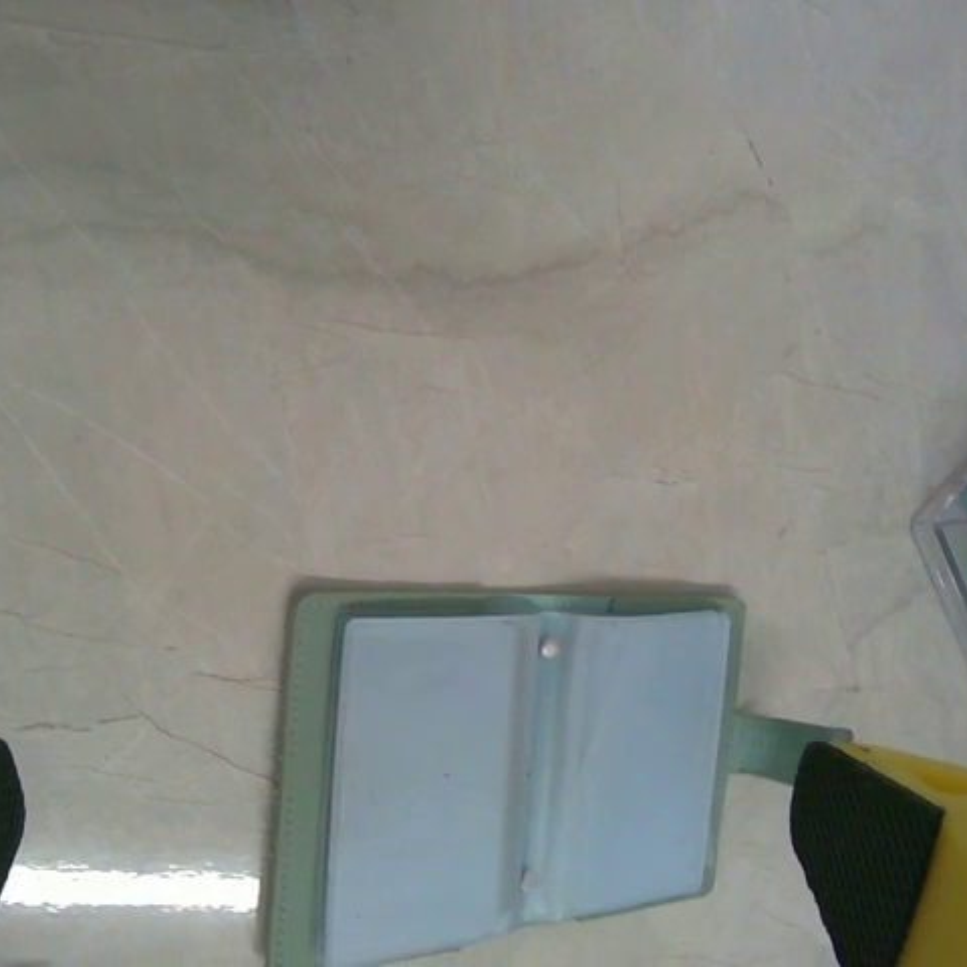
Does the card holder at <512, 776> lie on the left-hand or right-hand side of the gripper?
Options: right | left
right

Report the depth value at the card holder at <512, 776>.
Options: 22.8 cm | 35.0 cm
22.8 cm

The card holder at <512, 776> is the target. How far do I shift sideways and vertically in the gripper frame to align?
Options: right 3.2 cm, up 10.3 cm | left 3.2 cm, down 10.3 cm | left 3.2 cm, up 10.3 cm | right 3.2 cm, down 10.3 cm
right 3.2 cm, down 10.3 cm

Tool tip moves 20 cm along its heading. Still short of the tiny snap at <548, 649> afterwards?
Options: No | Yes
No

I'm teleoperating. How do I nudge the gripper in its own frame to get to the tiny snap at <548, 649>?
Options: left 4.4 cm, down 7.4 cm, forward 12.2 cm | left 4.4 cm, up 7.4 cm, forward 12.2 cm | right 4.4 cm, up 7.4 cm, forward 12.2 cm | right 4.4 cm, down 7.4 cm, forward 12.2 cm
right 4.4 cm, down 7.4 cm, forward 12.2 cm

